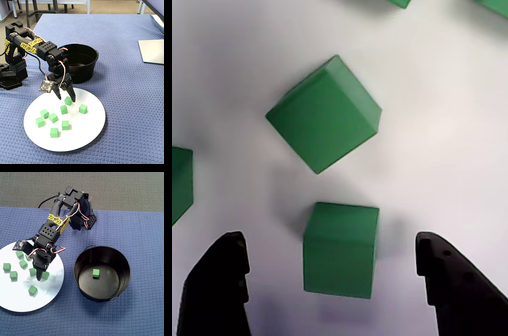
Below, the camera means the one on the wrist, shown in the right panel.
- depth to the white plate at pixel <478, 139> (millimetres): 107
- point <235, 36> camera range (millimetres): 103
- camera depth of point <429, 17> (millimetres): 95
